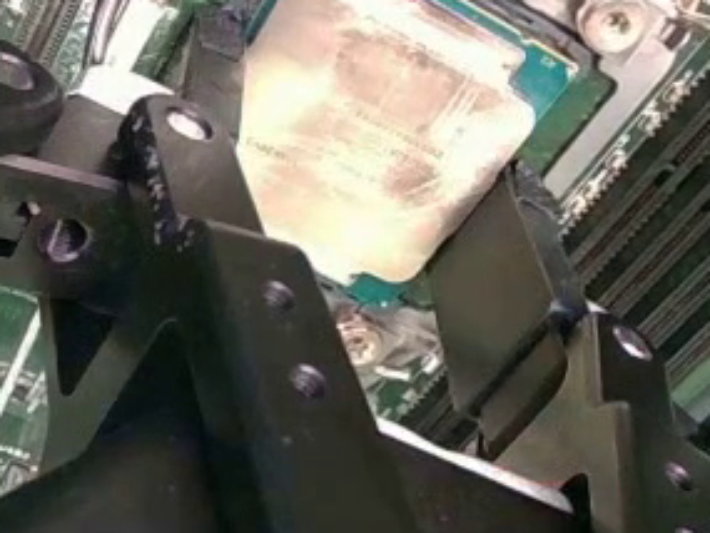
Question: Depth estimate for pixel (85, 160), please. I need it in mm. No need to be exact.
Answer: Roughly 106 mm.

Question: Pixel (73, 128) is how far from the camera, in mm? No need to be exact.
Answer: Roughly 110 mm.

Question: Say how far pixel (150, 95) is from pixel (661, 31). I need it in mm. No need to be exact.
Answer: It's about 77 mm.

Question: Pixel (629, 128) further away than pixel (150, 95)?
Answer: Yep

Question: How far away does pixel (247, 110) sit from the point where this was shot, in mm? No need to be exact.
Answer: It's about 139 mm away.

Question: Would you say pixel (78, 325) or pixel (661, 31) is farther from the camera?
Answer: Pixel (661, 31) lies farther out.

